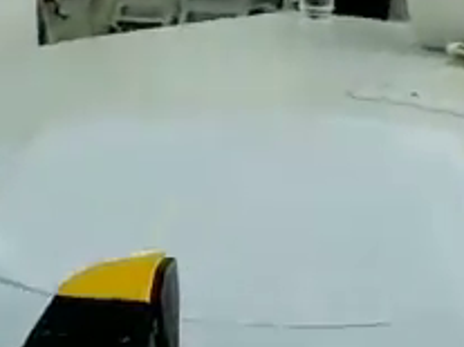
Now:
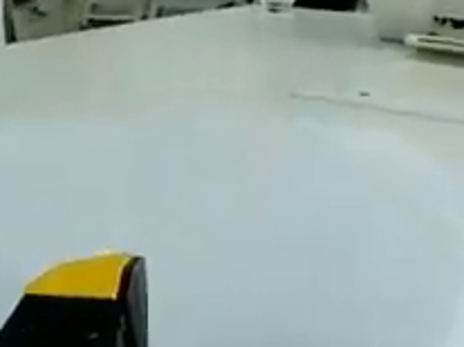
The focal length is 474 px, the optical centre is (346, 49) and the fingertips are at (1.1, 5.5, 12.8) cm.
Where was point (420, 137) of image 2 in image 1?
[461, 136]
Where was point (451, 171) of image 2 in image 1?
out of view
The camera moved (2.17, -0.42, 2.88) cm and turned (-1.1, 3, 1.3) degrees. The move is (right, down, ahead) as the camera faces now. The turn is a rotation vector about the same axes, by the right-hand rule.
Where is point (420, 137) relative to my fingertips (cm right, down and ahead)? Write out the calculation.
In image 1: (461, 136)
Lens distortion: too large to triangulate
Depth ≈ 31.6 cm
Right of the camera = (x - centre x) * depth / focal length = (420 - 346) * 31.6 / 474 = 4.9 cm
Down from the camera = (y - centre y) * depth / focal length = (137 - 49) * 31.6 / 474 = 5.9 cm
From the fingertips = (right, down, depth) - fingertips = (4.9, 5.9, 31.6) - (1.1, 5.5, 12.8) = (3.8, 0.4, 18.8) cm
Between the fingers? no
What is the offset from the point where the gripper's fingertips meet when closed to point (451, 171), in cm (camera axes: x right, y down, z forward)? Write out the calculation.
In image 1: out of view, so can't triangulate
Depth ≈ 26.1 cm
Right of the camera ≈ 6.0 cm
Down from the camera ≈ 7.0 cm
From the fingertips = (right, down, depth) - fingertips = (6.0, 7.0, 26.1) - (1.1, 5.5, 12.8) = (4.9, 1.5, 13.3) cm
Between the fingers? no
